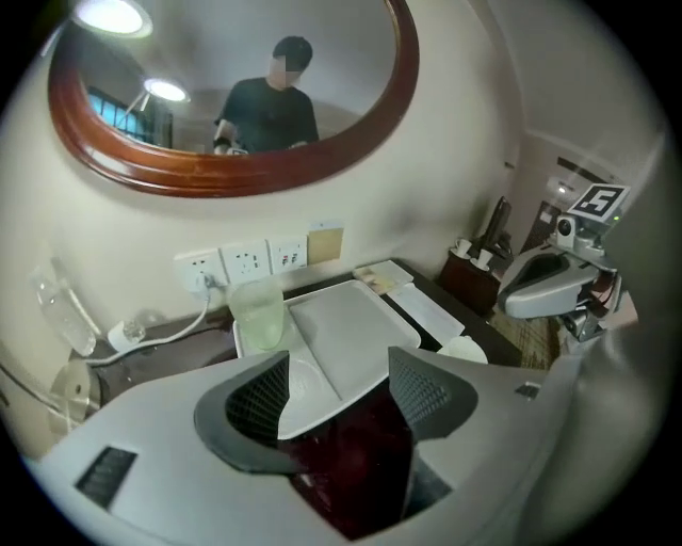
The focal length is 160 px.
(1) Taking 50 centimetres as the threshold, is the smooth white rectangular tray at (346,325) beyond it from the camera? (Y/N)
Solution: N
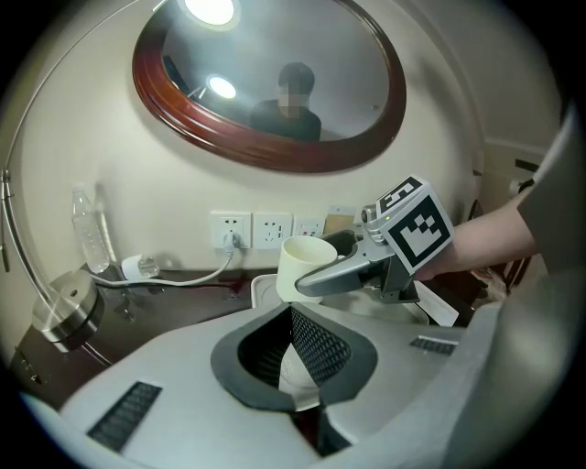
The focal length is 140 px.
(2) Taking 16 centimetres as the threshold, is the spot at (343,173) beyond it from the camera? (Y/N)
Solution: Y
